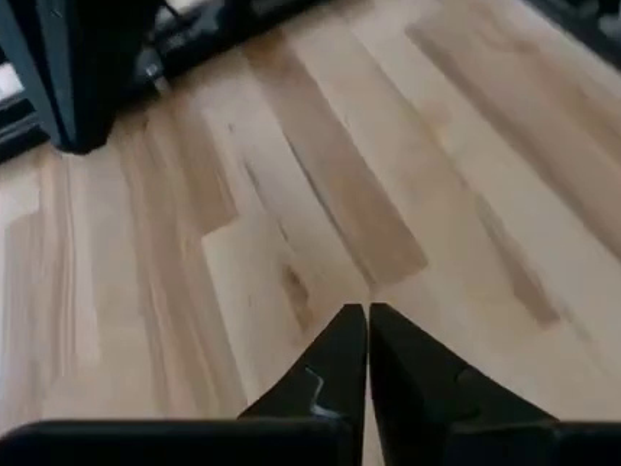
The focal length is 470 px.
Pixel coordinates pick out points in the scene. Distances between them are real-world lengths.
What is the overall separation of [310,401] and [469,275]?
0.230 metres

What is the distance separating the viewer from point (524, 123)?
1.047 ft

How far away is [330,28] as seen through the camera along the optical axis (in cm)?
44.5

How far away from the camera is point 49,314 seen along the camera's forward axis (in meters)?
0.352

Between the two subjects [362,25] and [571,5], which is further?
[362,25]

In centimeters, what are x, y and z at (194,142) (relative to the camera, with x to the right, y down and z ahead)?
(-9.9, -7.8, 41.1)

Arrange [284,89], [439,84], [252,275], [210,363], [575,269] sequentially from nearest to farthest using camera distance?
[575,269] < [210,363] < [252,275] < [439,84] < [284,89]

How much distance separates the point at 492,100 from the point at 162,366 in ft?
0.964

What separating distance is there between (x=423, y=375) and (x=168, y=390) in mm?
256

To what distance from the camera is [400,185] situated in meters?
0.322

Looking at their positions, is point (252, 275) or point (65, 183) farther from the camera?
point (65, 183)

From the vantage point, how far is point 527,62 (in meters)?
0.349

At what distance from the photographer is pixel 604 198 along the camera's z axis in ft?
0.892

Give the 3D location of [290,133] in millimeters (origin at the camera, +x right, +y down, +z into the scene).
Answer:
(-16, -80, 382)

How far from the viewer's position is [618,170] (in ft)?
0.917

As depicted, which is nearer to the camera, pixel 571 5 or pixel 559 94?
pixel 559 94

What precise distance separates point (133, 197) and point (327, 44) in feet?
0.722

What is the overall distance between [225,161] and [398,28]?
0.194m

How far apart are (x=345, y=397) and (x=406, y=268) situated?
0.230 meters

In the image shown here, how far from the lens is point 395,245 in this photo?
298 mm

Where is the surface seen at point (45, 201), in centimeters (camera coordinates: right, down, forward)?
(-23.6, -2.7, 42.7)

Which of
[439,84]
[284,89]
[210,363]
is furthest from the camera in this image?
[284,89]

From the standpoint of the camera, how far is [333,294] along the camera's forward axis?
0.292 metres
